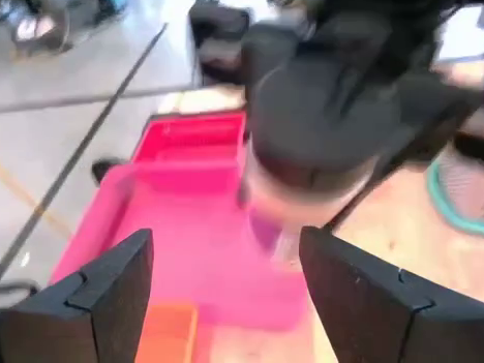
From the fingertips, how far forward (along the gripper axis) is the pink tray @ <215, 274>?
0.22m
